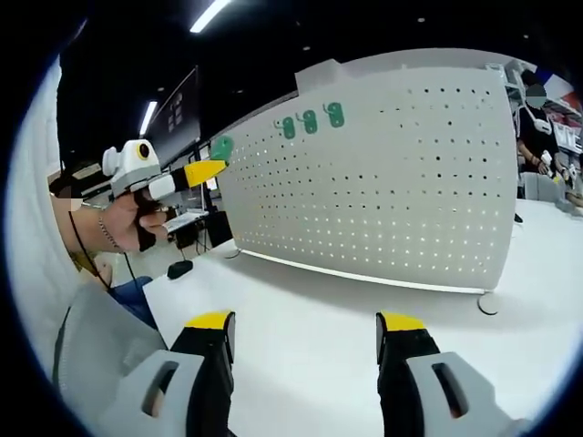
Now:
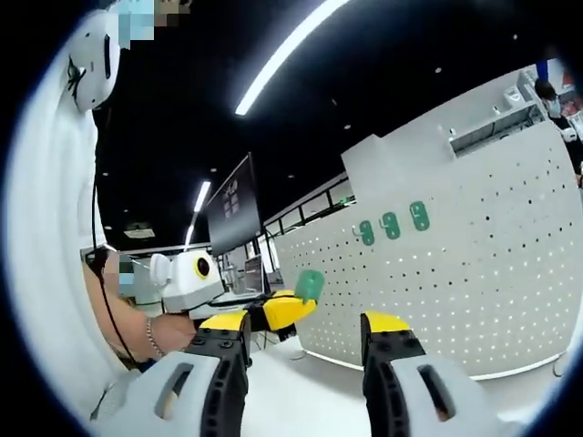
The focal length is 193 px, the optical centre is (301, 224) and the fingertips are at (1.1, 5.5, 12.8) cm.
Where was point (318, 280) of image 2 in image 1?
[228, 144]
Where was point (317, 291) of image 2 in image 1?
[228, 154]
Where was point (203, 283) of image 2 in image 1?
[144, 164]
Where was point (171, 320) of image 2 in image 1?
[118, 202]
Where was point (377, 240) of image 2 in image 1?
[297, 134]
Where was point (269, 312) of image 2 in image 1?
[188, 175]
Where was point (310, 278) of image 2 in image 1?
[222, 143]
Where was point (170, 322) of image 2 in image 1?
[117, 204]
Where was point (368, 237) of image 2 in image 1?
[289, 131]
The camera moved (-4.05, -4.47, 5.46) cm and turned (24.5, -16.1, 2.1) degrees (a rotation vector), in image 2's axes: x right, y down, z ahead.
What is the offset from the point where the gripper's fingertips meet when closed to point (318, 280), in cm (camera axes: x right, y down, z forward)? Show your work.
Match in image 1: (228, 144)
Lens distortion: too large to triangulate
Depth ≈ 17.8 cm
Right of the camera ≈ 1.6 cm
Down from the camera ≈ 5.4 cm
From the fingertips = (right, down, depth) − fingertips = (1.6, 5.4, 17.8) − (1.1, 5.5, 12.8) = (0.5, -0.1, 5.0) cm
Is that point where the fingertips would close? no
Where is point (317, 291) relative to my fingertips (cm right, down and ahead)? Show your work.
Match in image 1: (228, 154)
Lens distortion: too large to triangulate
Depth ≈ 17.6 cm
Right of the camera ≈ 1.5 cm
Down from the camera ≈ 6.5 cm
From the fingertips = (right, down, depth) − fingertips = (1.5, 6.5, 17.6) − (1.1, 5.5, 12.8) = (0.4, 1.0, 4.8) cm
Is that point where the fingertips would close? no
